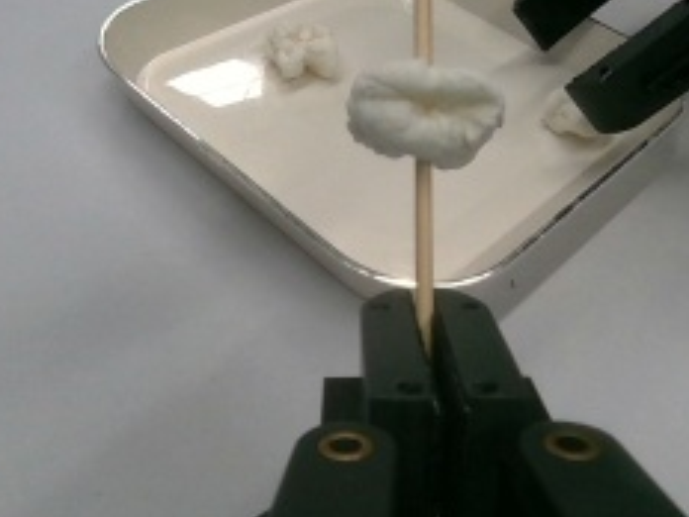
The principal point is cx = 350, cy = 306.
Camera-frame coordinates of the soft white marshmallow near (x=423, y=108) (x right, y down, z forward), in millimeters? [10, -28, 91]
